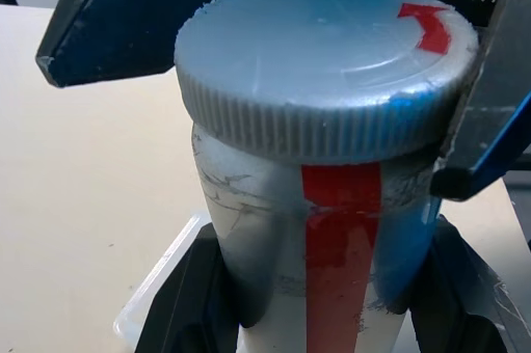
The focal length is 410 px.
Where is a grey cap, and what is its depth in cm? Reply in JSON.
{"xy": [309, 71], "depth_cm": 6.6}
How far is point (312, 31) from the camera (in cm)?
7.6
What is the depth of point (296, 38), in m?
0.07
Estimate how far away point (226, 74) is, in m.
0.07
